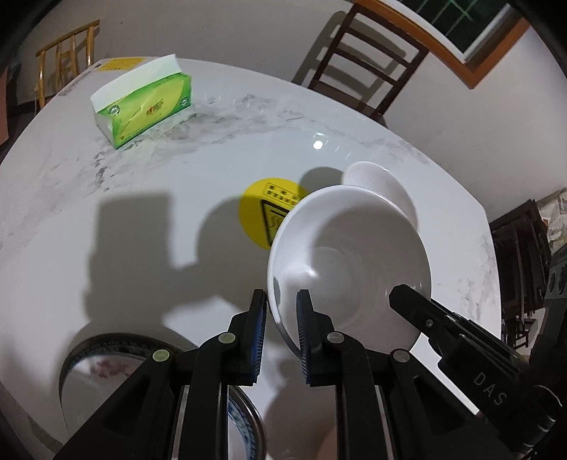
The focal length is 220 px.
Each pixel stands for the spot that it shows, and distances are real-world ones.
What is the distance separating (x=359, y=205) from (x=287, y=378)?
172mm

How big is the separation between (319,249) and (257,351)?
9.7 centimetres

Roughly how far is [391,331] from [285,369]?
0.362 ft

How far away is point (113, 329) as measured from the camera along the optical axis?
5.83 inches

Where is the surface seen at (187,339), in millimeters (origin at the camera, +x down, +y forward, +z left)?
(90, 171, 86)

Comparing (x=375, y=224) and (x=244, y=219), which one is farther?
(x=244, y=219)

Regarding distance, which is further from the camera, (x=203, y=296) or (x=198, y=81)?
(x=198, y=81)

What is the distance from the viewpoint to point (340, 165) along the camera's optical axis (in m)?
0.312

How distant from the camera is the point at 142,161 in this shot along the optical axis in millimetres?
217

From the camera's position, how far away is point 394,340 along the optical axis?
12.5cm

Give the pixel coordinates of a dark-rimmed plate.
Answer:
[103,357]

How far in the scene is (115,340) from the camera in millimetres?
123

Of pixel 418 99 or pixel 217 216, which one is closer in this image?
pixel 217 216

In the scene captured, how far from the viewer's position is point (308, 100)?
36.4cm

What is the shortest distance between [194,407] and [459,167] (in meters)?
1.642

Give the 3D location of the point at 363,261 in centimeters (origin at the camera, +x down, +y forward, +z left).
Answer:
(1.6, 16.3, -6.3)

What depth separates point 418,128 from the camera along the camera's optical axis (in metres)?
0.897

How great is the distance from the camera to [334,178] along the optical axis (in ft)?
0.975
